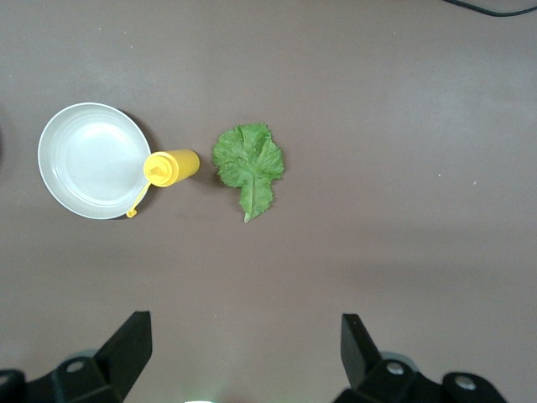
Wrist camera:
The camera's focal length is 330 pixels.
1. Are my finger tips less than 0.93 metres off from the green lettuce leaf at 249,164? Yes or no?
yes
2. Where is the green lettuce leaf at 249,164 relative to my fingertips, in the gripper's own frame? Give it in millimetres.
Measured from the fingertips in the gripper's frame, the green lettuce leaf at 249,164 lies 21 millimetres left, 80 millimetres up and 401 millimetres forward.
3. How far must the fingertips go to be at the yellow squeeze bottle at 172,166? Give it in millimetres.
Around 311 millimetres, I'd say.
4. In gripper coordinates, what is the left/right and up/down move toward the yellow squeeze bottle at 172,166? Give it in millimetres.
It's 117 millimetres left and 76 millimetres up in the gripper's frame.
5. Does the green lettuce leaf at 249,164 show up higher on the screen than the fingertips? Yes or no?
Yes.
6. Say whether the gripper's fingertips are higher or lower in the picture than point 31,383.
In the picture, the gripper's fingertips appear higher than point 31,383.
